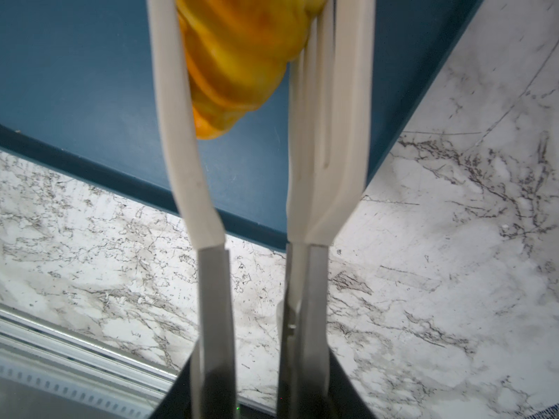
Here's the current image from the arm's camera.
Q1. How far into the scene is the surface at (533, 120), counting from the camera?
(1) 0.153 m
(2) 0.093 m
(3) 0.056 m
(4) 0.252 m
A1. (1)

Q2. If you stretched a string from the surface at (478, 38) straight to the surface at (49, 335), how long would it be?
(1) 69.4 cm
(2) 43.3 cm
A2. (2)

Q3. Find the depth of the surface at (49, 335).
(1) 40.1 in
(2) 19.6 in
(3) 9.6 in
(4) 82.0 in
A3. (3)

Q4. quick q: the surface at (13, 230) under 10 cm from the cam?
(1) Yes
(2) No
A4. (2)

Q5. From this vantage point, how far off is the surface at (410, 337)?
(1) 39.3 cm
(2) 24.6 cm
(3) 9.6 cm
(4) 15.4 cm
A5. (2)

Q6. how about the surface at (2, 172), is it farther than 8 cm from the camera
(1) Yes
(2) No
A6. (1)

